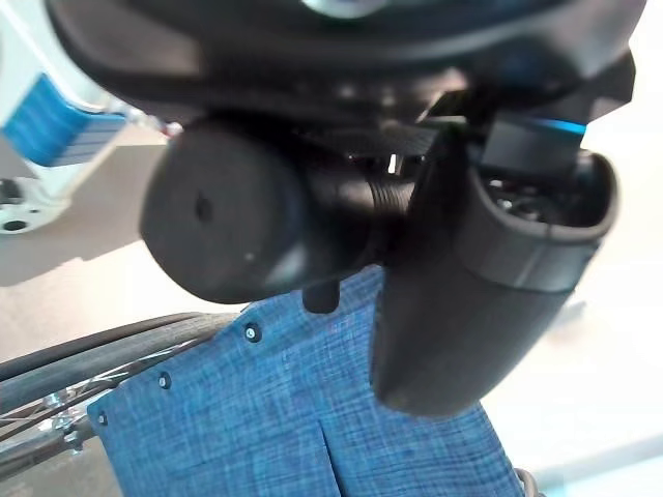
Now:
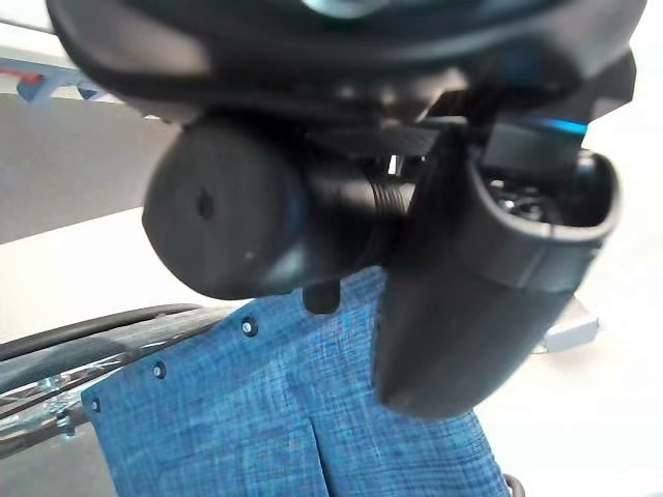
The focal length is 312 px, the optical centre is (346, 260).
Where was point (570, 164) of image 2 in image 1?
on the gripper
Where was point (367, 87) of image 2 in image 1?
on the gripper
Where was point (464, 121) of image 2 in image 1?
on the gripper
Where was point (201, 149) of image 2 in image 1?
on the gripper
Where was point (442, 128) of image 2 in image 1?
on the gripper
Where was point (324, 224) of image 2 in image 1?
on the gripper
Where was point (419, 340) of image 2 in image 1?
on the gripper
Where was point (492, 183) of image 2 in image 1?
on the gripper
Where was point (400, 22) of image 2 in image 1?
on the gripper
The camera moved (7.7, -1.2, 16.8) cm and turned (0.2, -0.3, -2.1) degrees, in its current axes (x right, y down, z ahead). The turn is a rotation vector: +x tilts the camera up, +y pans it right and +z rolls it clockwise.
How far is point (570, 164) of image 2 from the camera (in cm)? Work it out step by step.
In image 1: it moves with the camera, so can't triangulate
Depth by eye: about 5.5 cm
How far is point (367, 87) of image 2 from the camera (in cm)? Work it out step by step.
In image 1: it moves with the camera, so can't triangulate
Depth by eye: about 4.7 cm
